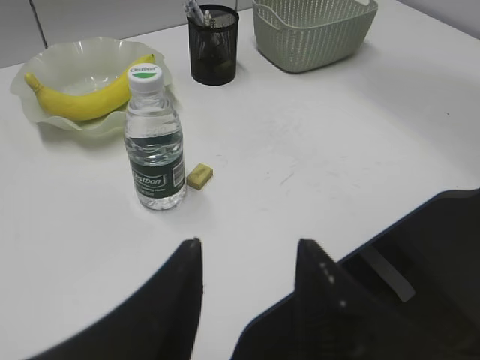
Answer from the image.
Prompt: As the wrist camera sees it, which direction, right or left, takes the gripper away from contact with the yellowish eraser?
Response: right

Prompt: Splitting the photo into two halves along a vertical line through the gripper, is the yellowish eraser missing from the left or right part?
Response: right

